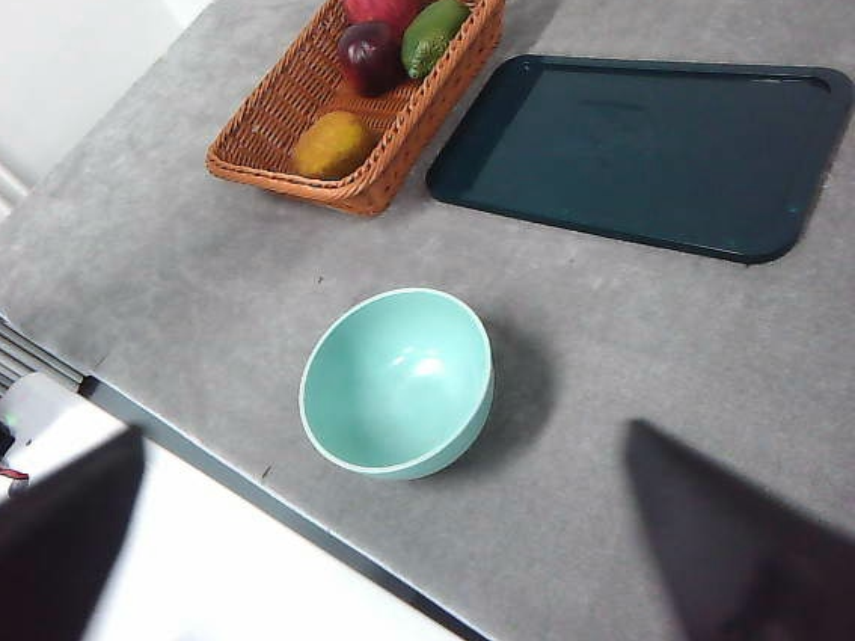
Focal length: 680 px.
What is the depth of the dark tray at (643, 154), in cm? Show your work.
True size ≈ 27.0 cm
Edge pixels: (471, 106), (827, 173)
Apparent size = √((827 − 471)² + (173 − 106)²) = 362 px
Distance = focal length × true size / apparent size = 680 × 27.0 / 362 = 50.7 cm
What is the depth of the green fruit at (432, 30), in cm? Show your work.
True size ≈ 7.1 cm
Edge pixels: (404, 68), (456, 1)
Apparent size = √((456 − 404)² + (68 − 1)²) = 85 px
Distance = focal length × true size / apparent size = 680 × 7.1 / 85 = 56.8 cm
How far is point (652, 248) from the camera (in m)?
0.440
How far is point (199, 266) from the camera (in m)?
0.616
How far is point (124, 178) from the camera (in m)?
0.760
